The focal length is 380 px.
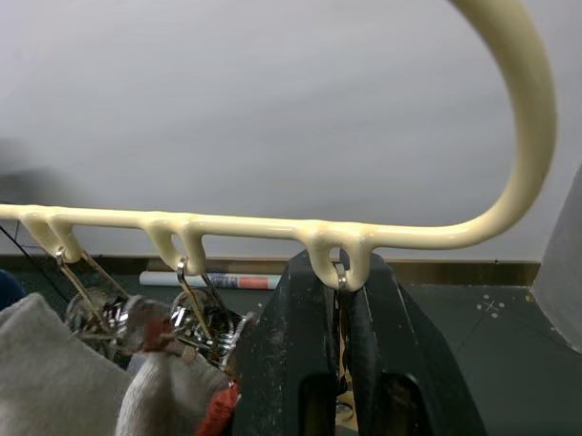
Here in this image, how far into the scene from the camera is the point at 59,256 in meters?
0.104

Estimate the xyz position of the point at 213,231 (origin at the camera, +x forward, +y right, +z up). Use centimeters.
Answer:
(8.4, -1.7, -0.3)

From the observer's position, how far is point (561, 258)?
878 millimetres

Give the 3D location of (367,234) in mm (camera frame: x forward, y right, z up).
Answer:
(72, 15, -3)

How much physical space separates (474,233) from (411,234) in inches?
0.44

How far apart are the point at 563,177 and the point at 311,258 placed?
95.0 centimetres

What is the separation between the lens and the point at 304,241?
0.254 ft

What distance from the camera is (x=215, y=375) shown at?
0.343 ft

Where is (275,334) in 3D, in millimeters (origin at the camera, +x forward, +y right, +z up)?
(67, -3, -21)

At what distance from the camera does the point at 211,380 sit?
0.105m

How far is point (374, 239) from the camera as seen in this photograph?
7.2 cm

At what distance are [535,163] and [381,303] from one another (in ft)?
0.119

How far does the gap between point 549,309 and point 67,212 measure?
3.769 feet

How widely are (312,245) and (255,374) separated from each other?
2.7 centimetres

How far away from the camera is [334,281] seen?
0.258ft

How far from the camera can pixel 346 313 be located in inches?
3.15

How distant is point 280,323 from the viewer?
0.224ft
